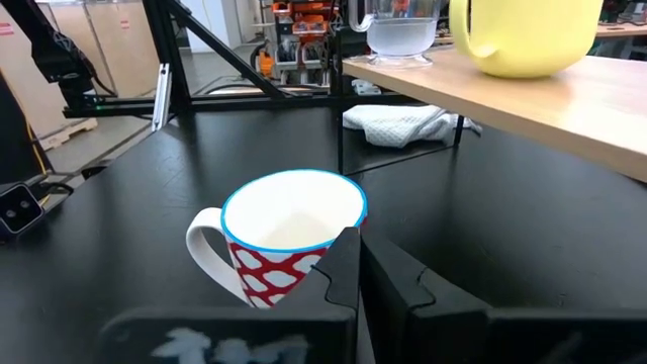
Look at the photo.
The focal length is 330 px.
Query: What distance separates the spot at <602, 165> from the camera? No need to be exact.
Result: 15 centimetres
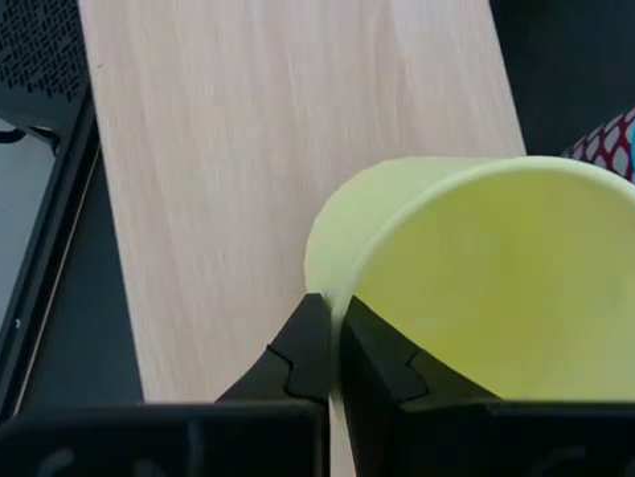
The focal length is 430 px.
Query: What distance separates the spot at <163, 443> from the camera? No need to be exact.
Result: 4 centimetres
